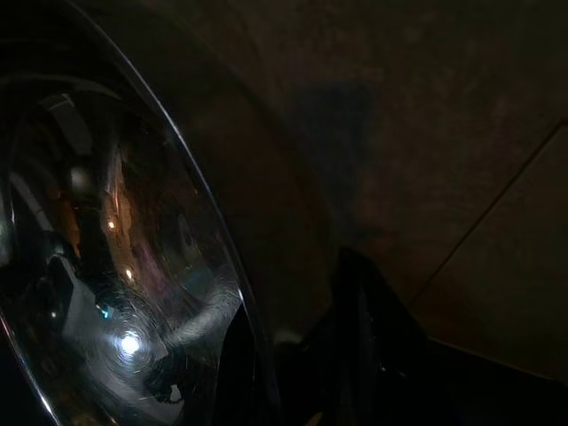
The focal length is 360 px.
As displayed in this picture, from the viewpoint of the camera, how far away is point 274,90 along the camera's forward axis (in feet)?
0.739

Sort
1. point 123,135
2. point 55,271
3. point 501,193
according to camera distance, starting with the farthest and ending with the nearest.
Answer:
1. point 501,193
2. point 55,271
3. point 123,135

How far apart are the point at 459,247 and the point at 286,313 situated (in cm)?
24.8

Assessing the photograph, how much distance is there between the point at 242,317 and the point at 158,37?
0.055 metres

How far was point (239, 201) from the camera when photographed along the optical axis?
6.0 centimetres

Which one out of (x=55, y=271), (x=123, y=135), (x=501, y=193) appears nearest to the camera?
(x=123, y=135)

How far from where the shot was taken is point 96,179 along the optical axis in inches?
5.46

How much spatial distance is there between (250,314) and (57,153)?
11.6 centimetres

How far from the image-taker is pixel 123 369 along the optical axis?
0.164 metres

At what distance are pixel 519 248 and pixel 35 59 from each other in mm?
289

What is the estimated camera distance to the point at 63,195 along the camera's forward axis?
0.148 metres

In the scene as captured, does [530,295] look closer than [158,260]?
No

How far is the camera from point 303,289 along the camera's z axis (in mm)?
69

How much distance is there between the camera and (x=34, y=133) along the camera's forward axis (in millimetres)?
133

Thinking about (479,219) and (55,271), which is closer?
(55,271)

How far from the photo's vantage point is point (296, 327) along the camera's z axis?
2.62 inches

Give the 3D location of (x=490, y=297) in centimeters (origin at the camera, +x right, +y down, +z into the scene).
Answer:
(18.1, 8.0, 31.2)

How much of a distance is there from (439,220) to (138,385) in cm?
21.6

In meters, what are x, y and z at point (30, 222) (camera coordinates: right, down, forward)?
(-0.110, 0.007, 0.155)

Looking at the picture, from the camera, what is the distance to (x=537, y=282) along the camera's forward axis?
0.271 m

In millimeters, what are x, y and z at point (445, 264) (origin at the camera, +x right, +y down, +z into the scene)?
(136, 49, 298)

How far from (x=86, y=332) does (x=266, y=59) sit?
6.83 inches

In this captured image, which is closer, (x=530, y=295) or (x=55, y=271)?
(x=55, y=271)
